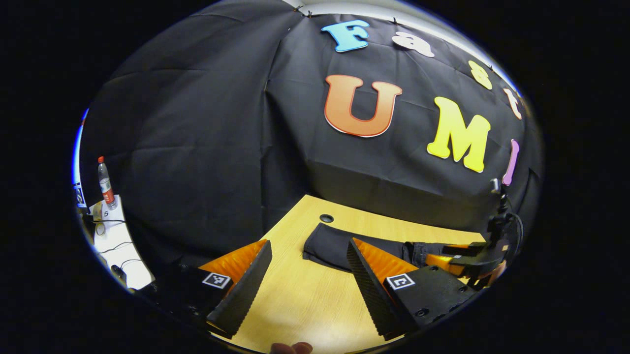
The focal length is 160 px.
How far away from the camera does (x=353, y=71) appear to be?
1.671ft

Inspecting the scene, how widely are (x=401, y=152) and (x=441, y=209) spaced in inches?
14.33

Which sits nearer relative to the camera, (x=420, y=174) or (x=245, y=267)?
(x=245, y=267)

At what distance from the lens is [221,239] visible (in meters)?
0.630

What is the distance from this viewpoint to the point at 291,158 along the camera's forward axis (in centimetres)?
69.4

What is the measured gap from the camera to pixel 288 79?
21.73 inches

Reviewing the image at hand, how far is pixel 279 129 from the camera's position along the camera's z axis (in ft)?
2.130

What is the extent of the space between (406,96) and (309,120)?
0.431 metres

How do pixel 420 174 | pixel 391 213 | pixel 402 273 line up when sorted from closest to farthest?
pixel 402 273
pixel 420 174
pixel 391 213

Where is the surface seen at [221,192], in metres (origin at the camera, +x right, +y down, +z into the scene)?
(-0.394, 0.061, 0.582)

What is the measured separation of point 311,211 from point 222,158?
16.67 inches

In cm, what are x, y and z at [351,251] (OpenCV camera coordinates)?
(3.4, 7.4, 12.9)

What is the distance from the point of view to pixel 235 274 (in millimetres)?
78

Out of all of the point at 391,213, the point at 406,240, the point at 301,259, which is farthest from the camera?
the point at 391,213

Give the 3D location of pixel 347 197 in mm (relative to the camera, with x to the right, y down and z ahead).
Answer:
(141, 86, 666)

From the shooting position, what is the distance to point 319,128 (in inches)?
24.25

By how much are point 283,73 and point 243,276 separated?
778 millimetres

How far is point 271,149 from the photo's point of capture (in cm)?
68.9

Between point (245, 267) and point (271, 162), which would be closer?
point (245, 267)

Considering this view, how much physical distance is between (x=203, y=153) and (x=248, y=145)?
199 mm

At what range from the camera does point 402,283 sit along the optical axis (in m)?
0.059

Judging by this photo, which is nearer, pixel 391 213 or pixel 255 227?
pixel 391 213

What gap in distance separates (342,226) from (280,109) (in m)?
0.586
